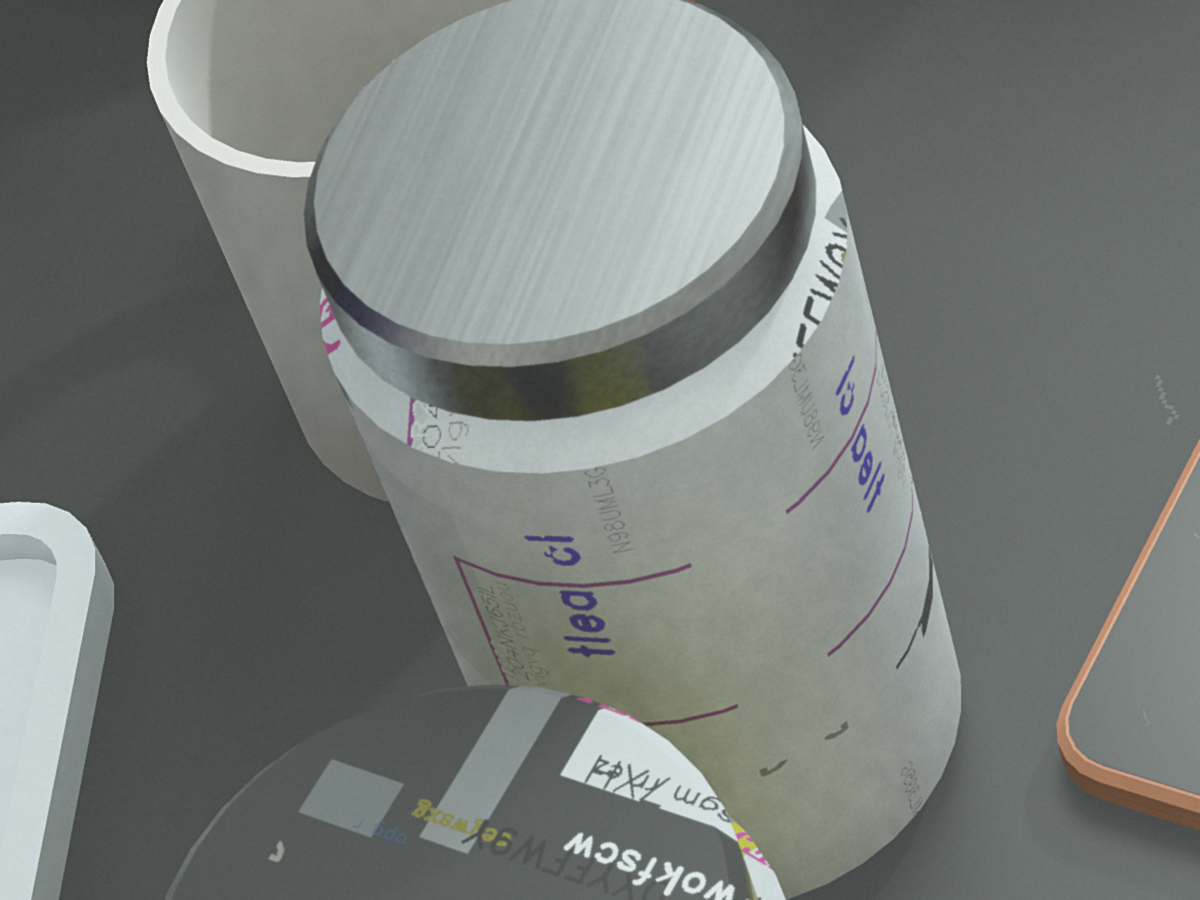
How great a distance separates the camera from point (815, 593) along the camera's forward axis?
1.632 feet

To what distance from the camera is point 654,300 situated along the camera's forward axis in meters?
0.45

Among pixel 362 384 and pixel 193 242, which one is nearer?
pixel 362 384

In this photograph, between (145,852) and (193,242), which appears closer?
(145,852)

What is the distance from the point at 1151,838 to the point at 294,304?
0.16 metres

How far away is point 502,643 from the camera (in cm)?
50.3

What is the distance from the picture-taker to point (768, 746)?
20.26 inches

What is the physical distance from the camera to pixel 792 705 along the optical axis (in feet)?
1.67

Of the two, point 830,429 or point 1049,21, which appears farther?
point 1049,21

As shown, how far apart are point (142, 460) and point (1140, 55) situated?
0.19 metres

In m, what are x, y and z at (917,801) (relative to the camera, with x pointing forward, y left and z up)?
(0.546, -0.048, -0.053)

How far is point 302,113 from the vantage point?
0.62m

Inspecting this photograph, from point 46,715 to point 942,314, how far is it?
0.17m

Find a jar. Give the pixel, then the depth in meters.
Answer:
(643, 405), 0.462 meters

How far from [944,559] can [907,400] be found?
35mm

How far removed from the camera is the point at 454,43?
1.603ft

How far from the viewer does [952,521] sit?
0.59m

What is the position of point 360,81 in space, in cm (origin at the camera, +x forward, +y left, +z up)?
(62.4, 4.1, 6.4)
